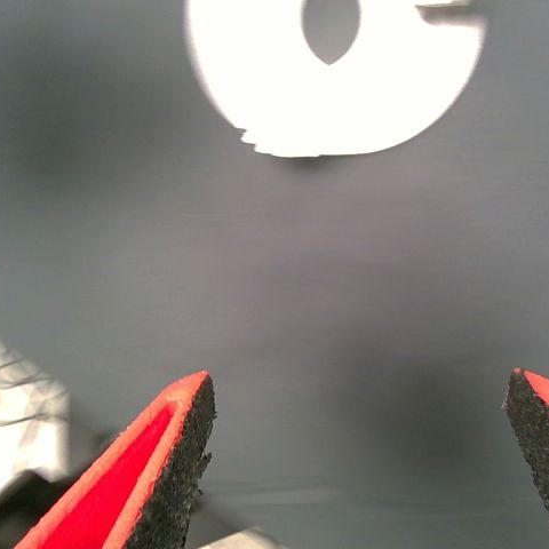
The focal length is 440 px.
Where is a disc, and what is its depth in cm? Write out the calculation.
Location: (331, 69)
Endpoints: (198, 78), (469, 78)
Apparent size = 469 - 198 = 271 px
Actual size ≈ 14.6 cm
Distance = focal length × actual size / apparent size = 440 × 14.6 / 271 = 23.7 cm
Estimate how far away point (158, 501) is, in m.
0.07
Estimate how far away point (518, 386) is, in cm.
9.4
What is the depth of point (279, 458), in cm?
27.4
